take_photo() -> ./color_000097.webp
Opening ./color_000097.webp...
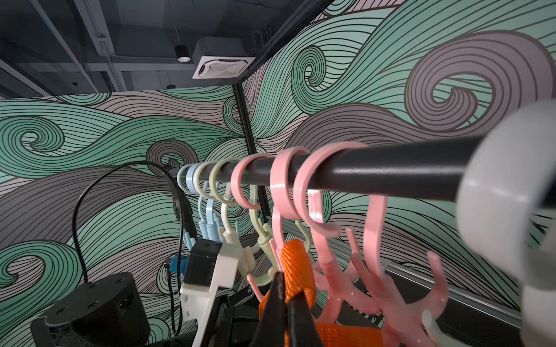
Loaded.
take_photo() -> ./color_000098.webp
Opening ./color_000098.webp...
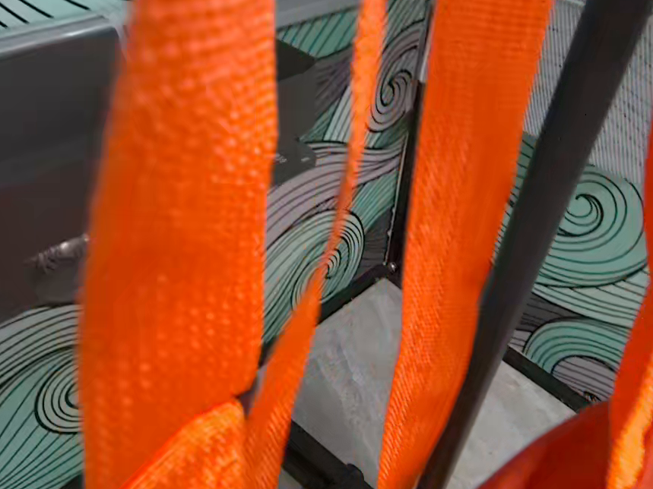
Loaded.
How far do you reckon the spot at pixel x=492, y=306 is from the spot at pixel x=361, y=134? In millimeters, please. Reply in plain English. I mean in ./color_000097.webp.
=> From the spot at pixel x=492, y=306 to the spot at pixel x=361, y=134 it is 347 mm.
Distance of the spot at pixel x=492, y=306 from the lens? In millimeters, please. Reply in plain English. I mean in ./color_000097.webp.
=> The camera is separated from the spot at pixel x=492, y=306 by 312 mm.
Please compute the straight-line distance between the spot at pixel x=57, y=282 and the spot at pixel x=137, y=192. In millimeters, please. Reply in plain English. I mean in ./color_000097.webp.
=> Measured in 3D, the distance from the spot at pixel x=57, y=282 to the spot at pixel x=137, y=192 is 288 mm.
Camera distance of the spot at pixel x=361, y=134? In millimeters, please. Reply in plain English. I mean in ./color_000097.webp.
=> The spot at pixel x=361, y=134 appears at a camera distance of 438 mm.
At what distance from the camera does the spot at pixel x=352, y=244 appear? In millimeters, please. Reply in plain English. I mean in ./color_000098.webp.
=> The spot at pixel x=352, y=244 appears at a camera distance of 727 mm.
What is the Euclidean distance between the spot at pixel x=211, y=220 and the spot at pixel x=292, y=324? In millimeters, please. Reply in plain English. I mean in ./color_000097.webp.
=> Measured point to point, the spot at pixel x=211, y=220 and the spot at pixel x=292, y=324 are 199 mm apart.
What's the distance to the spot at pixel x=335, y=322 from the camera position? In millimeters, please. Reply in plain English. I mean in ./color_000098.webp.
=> The spot at pixel x=335, y=322 lies at roughly 694 mm from the camera.
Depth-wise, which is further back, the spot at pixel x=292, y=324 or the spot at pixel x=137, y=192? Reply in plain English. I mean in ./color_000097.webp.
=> For the spot at pixel x=292, y=324 versus the spot at pixel x=137, y=192, the deeper object is the spot at pixel x=137, y=192.
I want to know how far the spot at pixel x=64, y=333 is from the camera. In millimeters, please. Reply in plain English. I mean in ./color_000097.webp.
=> Seen from the camera, the spot at pixel x=64, y=333 lies at a depth of 163 mm.
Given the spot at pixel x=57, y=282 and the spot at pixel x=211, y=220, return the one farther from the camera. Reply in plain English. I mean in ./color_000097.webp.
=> Of the spot at pixel x=57, y=282 and the spot at pixel x=211, y=220, the more remote from the camera is the spot at pixel x=57, y=282.
